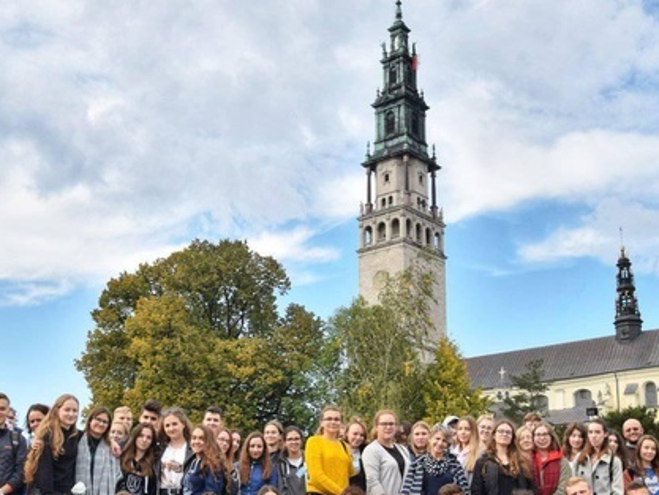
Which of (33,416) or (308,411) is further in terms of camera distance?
(308,411)

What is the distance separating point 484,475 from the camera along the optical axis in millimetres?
7902

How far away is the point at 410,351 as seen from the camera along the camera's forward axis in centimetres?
3668

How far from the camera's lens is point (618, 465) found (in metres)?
7.89

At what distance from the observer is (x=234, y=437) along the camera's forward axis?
8.55 m

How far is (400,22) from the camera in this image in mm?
78912

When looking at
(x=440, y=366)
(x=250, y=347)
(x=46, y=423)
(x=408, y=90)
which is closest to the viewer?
(x=46, y=423)

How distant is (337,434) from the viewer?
809cm

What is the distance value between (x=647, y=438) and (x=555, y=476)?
933 millimetres

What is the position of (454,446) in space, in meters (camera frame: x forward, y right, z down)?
(9.03, 1.32, 2.11)

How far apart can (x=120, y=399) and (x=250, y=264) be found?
8287mm

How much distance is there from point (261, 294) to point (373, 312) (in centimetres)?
528

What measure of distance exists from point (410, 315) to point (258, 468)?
29.2 metres

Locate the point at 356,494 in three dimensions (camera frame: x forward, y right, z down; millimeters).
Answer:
(7292, 231, 2125)

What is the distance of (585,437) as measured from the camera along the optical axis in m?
8.10

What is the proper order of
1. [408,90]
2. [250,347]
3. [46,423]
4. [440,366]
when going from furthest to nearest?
[408,90]
[440,366]
[250,347]
[46,423]

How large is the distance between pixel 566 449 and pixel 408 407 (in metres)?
29.3

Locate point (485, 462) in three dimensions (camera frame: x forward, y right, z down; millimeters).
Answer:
(7926, 1451, 1998)

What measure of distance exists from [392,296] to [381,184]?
37.2 m

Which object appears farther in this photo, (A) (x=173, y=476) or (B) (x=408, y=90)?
(B) (x=408, y=90)

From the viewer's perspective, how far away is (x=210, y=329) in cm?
3701

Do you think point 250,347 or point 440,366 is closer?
point 250,347

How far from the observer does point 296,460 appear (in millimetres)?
8124
